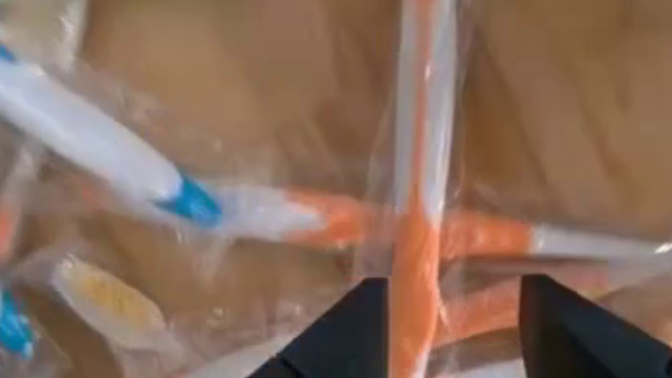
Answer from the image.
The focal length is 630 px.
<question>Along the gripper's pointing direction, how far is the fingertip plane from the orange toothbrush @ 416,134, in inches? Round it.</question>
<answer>2 inches forward.</answer>
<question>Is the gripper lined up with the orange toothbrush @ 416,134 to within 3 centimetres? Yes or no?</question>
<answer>yes</answer>
